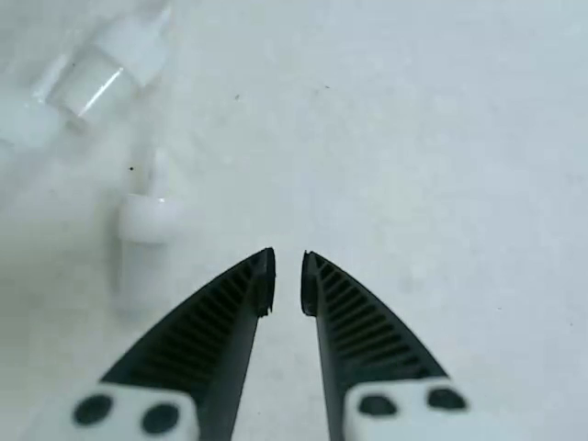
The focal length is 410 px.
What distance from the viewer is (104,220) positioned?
0.547 feet

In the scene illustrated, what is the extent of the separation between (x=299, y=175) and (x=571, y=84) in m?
0.188

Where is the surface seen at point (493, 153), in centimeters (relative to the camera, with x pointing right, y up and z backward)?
(10.7, 3.8, -23.5)

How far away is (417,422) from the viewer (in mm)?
72

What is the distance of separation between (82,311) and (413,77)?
0.625 feet

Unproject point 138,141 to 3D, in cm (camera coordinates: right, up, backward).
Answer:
(-6.8, 3.3, -17.2)

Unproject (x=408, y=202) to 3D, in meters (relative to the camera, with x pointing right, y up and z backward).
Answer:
(0.054, 0.010, -0.215)

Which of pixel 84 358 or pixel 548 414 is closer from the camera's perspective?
pixel 84 358

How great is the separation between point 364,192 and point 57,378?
15.3 cm

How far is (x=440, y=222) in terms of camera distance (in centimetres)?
22.2

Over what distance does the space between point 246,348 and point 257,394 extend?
8.4cm

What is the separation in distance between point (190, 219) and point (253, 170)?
3.5cm

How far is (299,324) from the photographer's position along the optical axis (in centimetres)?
19.4

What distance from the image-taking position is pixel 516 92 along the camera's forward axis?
0.241m

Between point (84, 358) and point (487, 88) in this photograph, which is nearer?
point (84, 358)

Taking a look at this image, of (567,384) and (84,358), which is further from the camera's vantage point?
(567,384)

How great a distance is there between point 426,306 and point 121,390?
6.78 inches

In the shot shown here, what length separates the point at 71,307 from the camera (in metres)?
0.163

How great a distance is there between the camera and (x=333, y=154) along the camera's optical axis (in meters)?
0.202

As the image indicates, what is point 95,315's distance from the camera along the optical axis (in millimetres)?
165

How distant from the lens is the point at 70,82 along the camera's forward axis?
14.8cm
